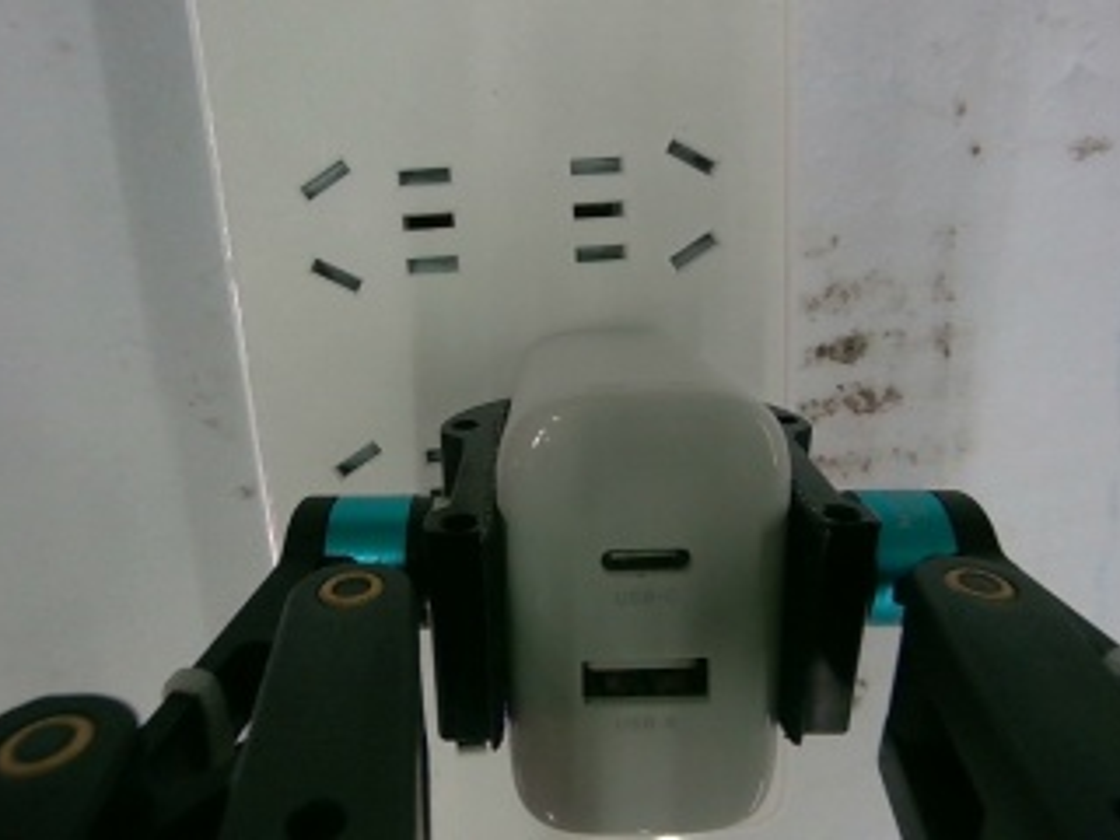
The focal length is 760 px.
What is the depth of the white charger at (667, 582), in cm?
7.9
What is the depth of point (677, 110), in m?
0.111
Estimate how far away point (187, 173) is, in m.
0.134
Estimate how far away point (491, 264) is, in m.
0.114
